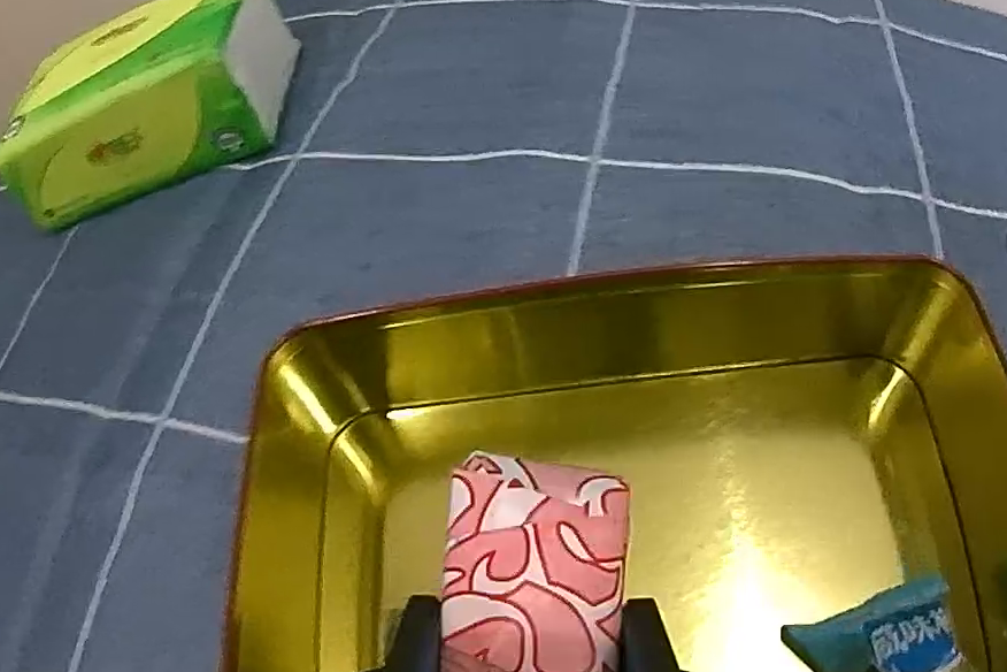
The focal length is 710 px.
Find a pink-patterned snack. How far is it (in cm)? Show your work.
Pixel: (531, 586)
Edges: (441, 599), (620, 612)
Size in the image = √((620 − 441)² + (612 − 599)²) = 179 px
Real size ≈ 3.0 cm
Distance = focal length × real size / size in the image = 710 × 3.0 / 179 = 11.9 cm
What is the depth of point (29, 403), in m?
0.23
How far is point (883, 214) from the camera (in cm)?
21.6
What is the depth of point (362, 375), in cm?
18.3
